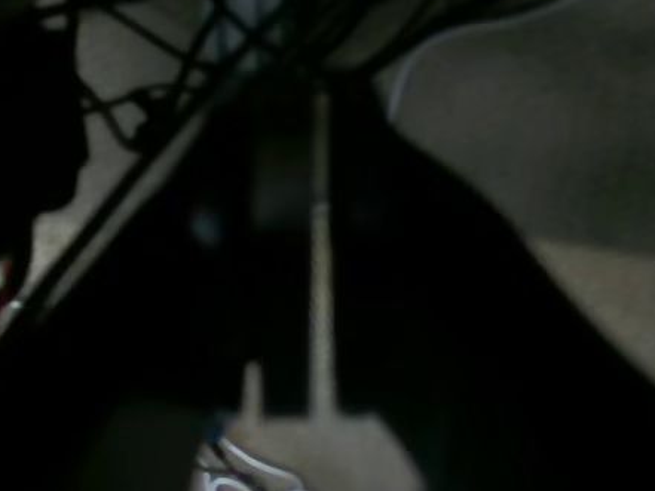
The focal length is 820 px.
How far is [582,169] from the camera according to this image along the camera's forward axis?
630 mm

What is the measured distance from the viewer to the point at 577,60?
581 mm

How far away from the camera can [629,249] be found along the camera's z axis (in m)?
0.664

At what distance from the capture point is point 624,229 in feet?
2.146

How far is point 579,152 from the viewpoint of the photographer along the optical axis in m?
0.622
